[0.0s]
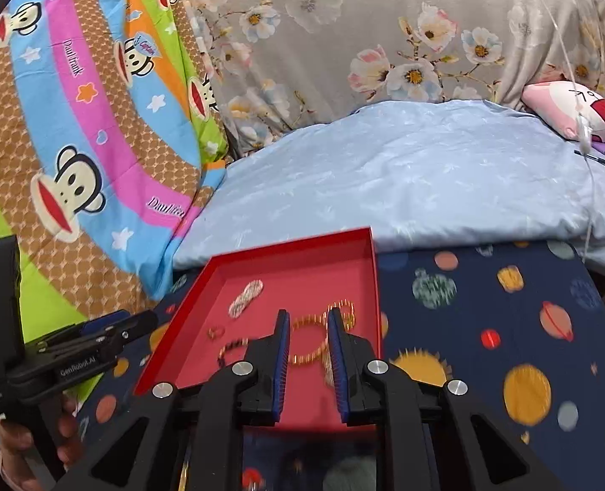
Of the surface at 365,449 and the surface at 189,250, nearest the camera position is the surface at 365,449.
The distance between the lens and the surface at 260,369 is 7.8 cm.
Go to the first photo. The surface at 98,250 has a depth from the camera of 41.6 cm.
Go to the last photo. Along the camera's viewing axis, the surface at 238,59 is 86.6 cm out.
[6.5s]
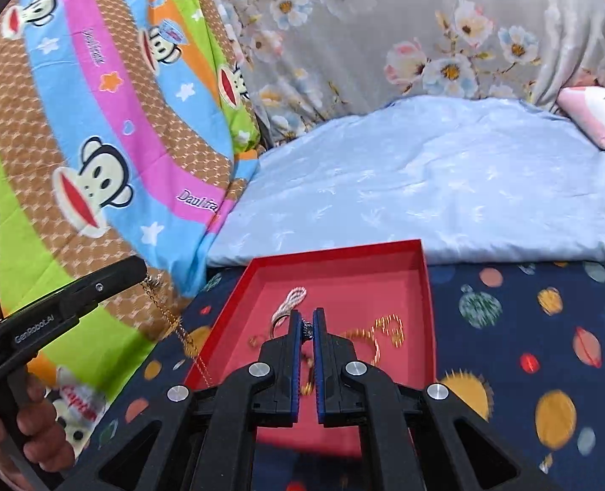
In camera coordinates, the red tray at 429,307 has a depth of 21.7 cm.
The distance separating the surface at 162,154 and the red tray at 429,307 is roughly 67.1 cm.
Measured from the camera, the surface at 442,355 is 21.4 cm away.
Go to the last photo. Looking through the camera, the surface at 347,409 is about 6.4 cm away.
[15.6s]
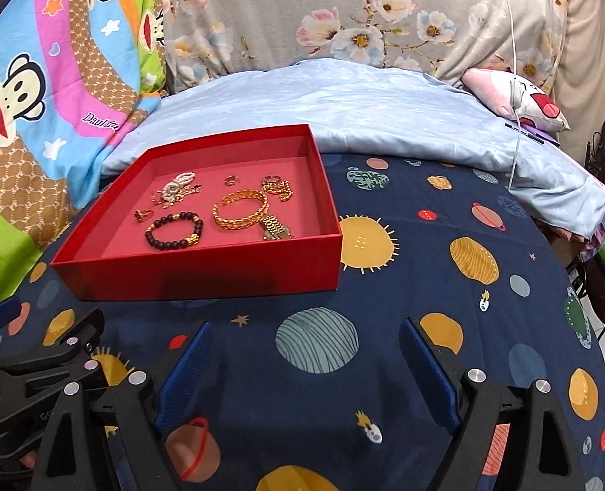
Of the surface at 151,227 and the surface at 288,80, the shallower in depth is the surface at 151,227.
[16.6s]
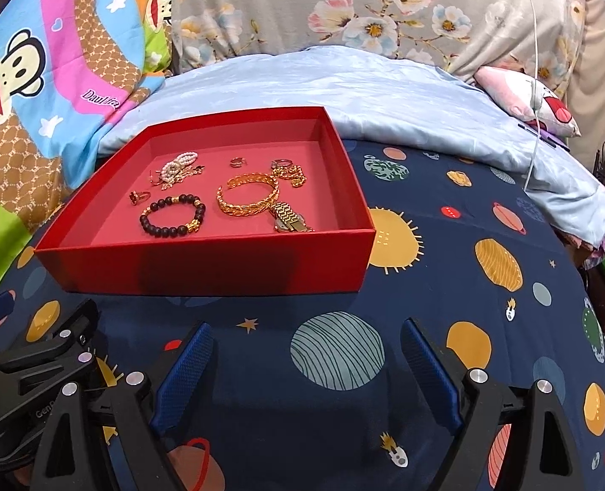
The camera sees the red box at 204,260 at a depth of 13.0 cm.
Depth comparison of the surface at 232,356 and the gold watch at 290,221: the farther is the gold watch at 290,221.
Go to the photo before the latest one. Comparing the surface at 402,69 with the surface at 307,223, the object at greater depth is the surface at 402,69.
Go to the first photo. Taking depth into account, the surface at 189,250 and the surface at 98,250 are 21.1 cm apart.
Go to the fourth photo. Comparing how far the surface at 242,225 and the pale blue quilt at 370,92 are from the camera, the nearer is the surface at 242,225.
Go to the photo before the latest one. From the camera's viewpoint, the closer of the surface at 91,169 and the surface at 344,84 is the surface at 91,169.
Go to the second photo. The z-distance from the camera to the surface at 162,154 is 58.3 cm.
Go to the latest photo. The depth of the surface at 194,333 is 10.1 cm.
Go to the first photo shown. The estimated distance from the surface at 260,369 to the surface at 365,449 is 15.0 cm.
